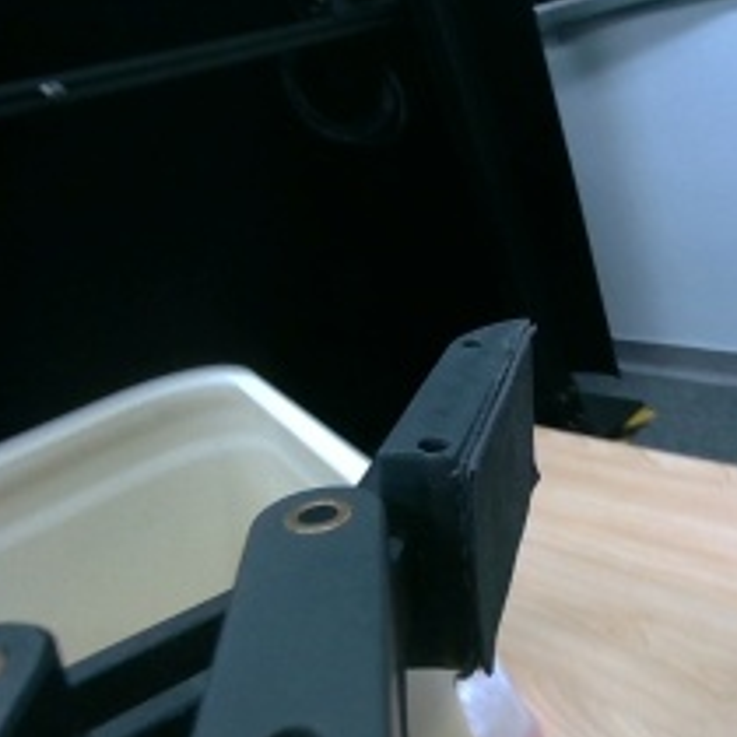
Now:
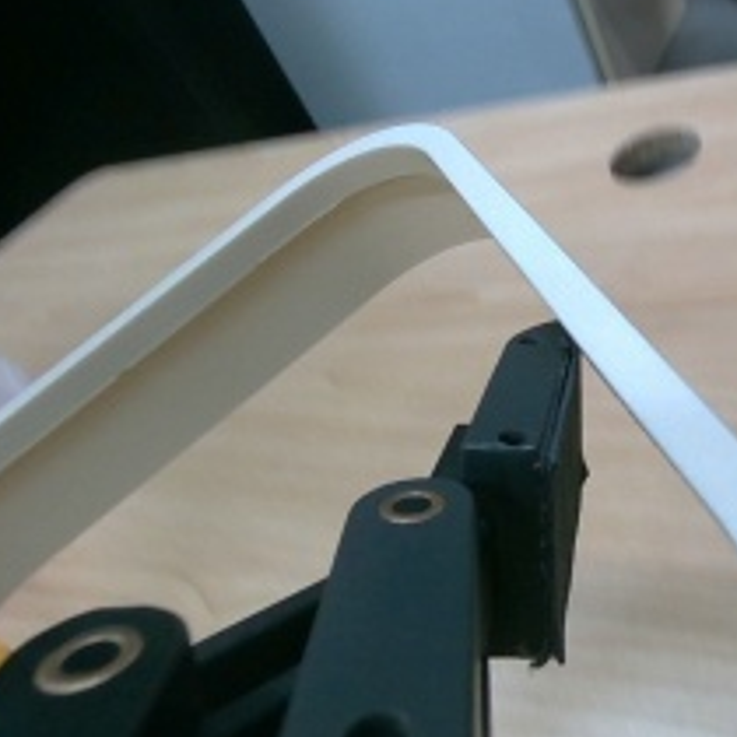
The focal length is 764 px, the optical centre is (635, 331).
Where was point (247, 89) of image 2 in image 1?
[564, 293]
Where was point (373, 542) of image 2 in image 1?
on the gripper
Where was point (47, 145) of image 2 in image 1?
[400, 307]
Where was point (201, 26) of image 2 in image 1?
[546, 239]
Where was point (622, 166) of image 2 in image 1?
out of view
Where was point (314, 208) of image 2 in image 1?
out of view
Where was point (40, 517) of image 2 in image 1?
out of view
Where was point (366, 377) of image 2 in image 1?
out of view
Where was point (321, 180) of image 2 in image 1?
out of view
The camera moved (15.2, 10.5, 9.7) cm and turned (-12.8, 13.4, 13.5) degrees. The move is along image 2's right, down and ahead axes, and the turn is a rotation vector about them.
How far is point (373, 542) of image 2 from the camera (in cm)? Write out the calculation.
Same point in image 1: it moves with the camera, so can't triangulate
Depth by eye: about 6.4 cm
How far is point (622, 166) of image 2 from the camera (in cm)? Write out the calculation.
Same point in image 1: out of view, so can't triangulate
Depth by eye: about 39.5 cm
